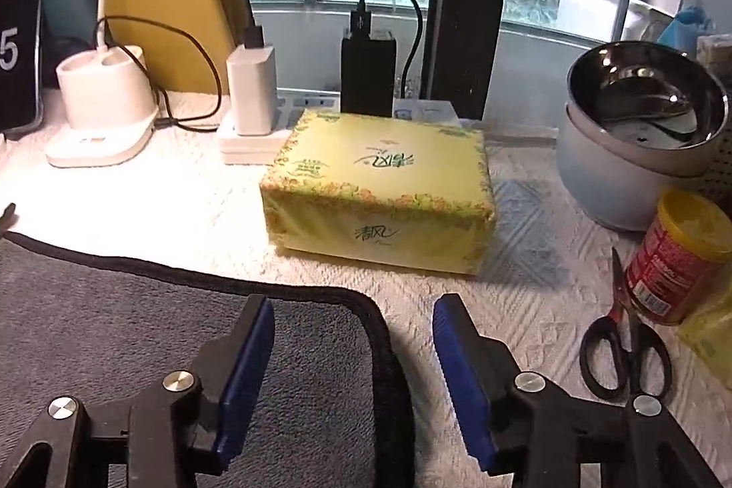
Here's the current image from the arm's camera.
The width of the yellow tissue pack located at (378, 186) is 118 millimetres.
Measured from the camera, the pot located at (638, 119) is 226 millimetres away.
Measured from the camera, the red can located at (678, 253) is 166 millimetres away.
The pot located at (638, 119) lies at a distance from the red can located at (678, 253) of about 103 millimetres.
